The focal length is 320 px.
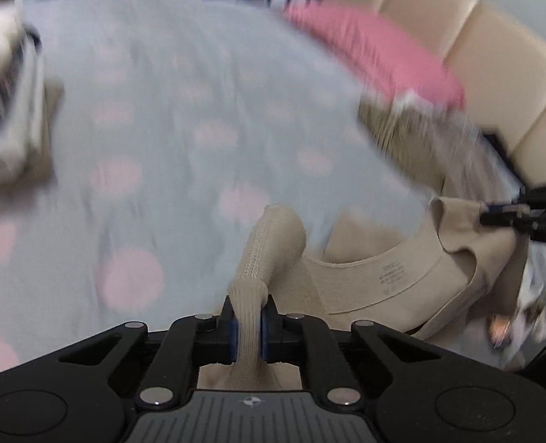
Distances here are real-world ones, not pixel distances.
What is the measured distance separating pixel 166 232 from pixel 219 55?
58.5 centimetres

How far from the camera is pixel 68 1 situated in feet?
2.720

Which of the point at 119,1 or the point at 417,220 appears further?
the point at 119,1

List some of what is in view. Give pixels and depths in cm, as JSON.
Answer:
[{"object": "padded headboard", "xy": [475, 48], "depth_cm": 93.0}, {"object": "bed", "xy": [172, 112], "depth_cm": 50.2}, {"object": "pink pillow", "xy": [373, 48], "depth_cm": 96.2}]

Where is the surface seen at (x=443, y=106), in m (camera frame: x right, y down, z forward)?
(0.668, -0.443, 1.048)

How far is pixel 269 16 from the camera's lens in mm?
1211

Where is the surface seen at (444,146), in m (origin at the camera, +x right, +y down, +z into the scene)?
(0.399, -0.173, 0.645)

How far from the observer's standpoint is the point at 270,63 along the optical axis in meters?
0.798

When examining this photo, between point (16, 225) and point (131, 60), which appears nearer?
point (16, 225)

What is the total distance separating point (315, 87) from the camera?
77.8 cm

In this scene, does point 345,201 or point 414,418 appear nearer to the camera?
point 414,418

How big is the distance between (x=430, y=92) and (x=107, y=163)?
40.59 inches

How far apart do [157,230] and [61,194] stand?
13.4cm

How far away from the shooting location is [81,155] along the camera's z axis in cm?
37.2

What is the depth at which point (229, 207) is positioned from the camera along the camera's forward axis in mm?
405

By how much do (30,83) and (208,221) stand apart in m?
0.316

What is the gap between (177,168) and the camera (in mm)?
419

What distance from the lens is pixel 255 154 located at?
1.633 ft
